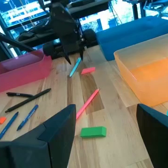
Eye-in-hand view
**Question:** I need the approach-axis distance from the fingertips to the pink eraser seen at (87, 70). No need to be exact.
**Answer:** 40 cm

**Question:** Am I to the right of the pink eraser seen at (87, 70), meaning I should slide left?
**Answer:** yes

